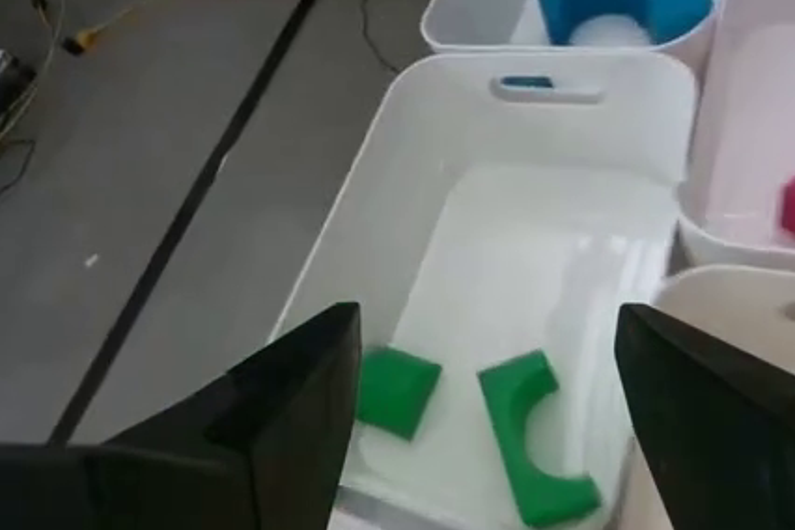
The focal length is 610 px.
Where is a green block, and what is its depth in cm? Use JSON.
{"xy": [400, 376], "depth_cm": 28.0}
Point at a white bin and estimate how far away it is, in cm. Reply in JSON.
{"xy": [499, 230], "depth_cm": 32.4}
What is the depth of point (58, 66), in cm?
260.3
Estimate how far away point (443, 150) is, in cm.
33.3
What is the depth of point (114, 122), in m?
2.201
